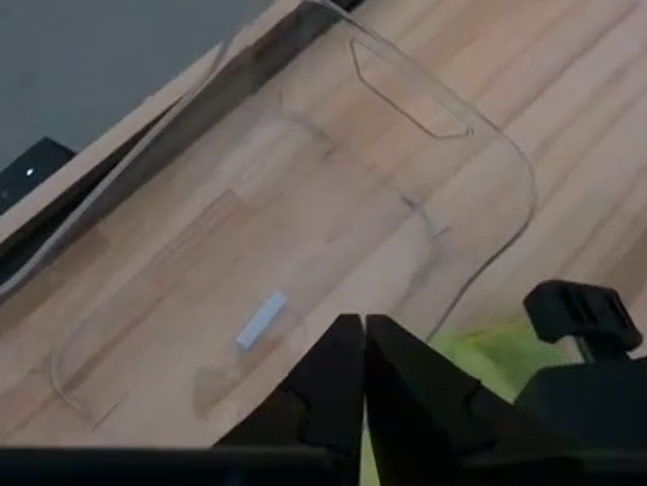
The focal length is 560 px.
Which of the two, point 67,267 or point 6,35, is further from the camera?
point 6,35

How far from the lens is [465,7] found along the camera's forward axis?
0.397m

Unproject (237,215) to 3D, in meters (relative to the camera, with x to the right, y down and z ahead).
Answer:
(-0.054, -0.017, 0.349)

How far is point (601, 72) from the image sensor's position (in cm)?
39.8

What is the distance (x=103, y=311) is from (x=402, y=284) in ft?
0.598

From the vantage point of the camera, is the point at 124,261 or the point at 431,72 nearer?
the point at 124,261

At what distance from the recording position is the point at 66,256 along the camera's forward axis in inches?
13.09

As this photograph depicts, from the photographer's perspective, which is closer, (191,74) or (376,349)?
(376,349)

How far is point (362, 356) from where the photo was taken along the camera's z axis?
8.6 cm

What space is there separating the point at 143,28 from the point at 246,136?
43.40 inches

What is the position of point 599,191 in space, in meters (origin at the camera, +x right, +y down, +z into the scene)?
(0.188, -0.035, 0.378)

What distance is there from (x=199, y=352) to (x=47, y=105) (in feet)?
3.684

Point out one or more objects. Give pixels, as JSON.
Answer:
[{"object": "clear bin", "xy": [280, 230]}]

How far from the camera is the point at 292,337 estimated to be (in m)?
0.337

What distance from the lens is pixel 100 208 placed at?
1.105 ft

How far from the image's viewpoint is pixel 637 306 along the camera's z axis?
1.193ft

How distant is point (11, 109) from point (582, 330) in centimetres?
130.8

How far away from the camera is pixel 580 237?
1.213ft
